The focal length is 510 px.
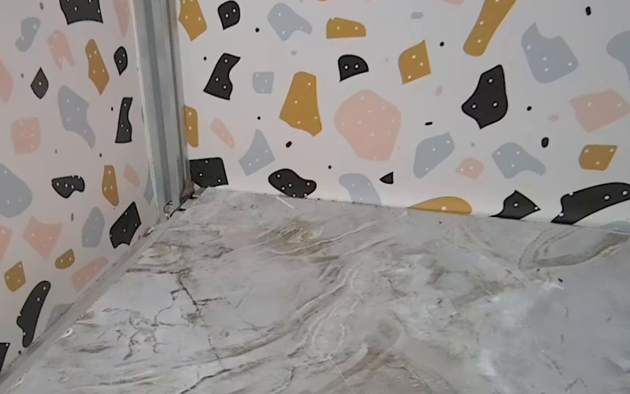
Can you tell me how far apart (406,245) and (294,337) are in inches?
5.69

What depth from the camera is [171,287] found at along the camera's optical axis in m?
0.375

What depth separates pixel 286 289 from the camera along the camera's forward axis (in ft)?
1.254

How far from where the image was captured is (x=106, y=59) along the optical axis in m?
0.465

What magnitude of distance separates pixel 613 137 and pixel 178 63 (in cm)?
37.1

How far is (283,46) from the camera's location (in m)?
0.517

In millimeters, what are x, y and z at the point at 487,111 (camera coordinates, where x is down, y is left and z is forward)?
(-58, -132, 504)

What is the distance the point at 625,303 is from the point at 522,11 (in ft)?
0.706

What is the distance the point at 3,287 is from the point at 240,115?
291 mm

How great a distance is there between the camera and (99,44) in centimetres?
45.5

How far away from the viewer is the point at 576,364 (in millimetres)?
325

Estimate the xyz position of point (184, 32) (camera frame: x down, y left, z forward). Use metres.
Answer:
(-0.151, 0.132, 0.530)

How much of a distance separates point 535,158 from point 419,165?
0.283 feet

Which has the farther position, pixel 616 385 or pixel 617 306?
pixel 617 306

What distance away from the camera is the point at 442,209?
21.18 inches

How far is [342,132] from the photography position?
1.748 ft

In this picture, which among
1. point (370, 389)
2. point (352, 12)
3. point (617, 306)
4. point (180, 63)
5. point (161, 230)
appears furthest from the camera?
point (180, 63)

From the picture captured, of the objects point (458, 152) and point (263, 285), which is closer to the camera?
point (263, 285)

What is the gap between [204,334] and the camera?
32.8 cm

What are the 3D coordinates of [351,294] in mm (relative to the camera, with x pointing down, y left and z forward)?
(66, -24, 378)

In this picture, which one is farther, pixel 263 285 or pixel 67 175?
pixel 67 175

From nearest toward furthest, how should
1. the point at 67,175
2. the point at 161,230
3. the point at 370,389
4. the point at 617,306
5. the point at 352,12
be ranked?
the point at 370,389 < the point at 617,306 < the point at 67,175 < the point at 161,230 < the point at 352,12

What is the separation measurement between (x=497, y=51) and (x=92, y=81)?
0.330 meters
